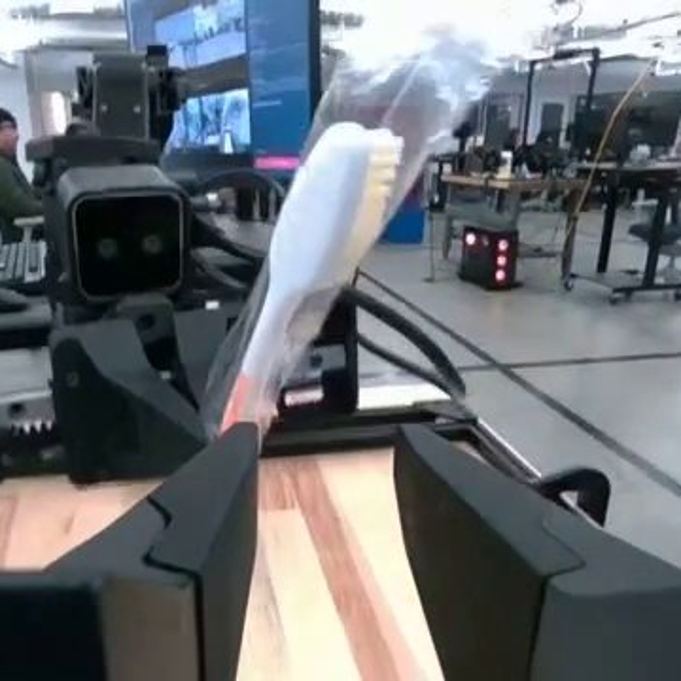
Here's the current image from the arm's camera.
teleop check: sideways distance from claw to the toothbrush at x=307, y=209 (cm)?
Close to 0.4 cm left.

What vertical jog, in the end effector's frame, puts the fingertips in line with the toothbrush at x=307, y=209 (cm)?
It's 3.9 cm up.

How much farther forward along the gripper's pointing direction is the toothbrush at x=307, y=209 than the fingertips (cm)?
1.6 cm in the pointing direction.

